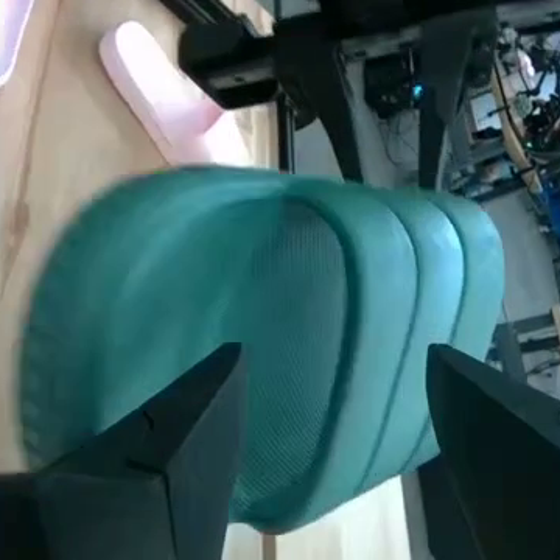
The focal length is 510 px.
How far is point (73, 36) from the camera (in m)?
0.508
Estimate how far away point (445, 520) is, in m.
2.494
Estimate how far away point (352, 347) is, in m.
0.117
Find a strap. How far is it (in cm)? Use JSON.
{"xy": [274, 311], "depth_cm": 12.5}
